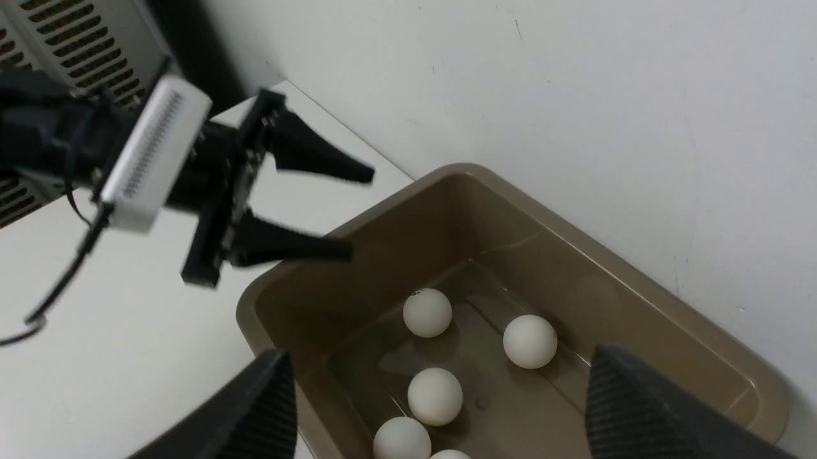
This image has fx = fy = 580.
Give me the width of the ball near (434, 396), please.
4.1 cm
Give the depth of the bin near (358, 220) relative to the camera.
45.8 cm
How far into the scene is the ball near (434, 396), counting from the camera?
41.1 cm
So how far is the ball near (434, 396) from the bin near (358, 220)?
14.8 cm
